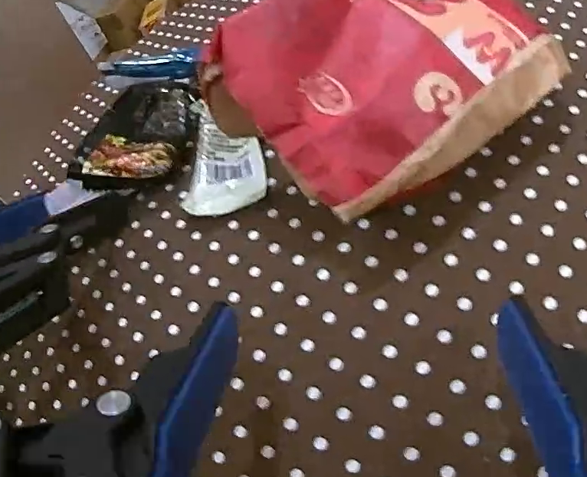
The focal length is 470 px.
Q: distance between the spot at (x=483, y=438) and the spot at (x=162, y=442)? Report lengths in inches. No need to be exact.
3 inches
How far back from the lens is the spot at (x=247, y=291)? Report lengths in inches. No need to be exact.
7 inches
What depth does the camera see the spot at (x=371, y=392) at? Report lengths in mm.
132 millimeters
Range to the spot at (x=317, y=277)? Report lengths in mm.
159 millimeters
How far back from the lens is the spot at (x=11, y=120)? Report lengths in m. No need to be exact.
0.83 meters
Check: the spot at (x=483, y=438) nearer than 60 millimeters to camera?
No
